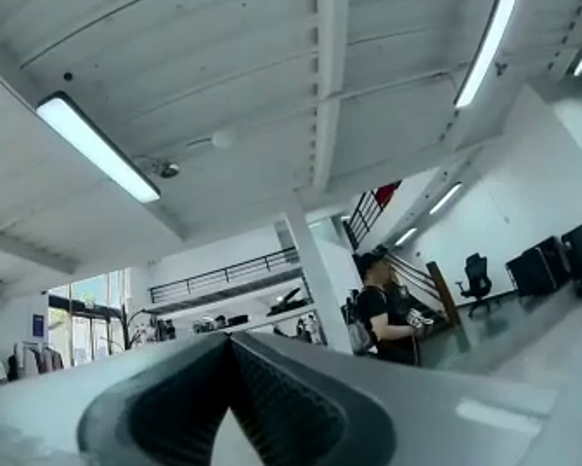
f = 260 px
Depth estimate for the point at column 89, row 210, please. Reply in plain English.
The depth is 5.7 ft.
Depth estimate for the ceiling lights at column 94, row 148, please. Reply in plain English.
The depth is 3.2 ft.
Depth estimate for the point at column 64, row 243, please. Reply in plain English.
The depth is 6.5 ft.
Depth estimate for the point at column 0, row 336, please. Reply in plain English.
The depth is 6.3 ft.
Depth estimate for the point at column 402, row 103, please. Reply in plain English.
The depth is 6.8 ft.
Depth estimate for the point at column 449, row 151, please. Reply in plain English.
The depth is 9.3 ft.
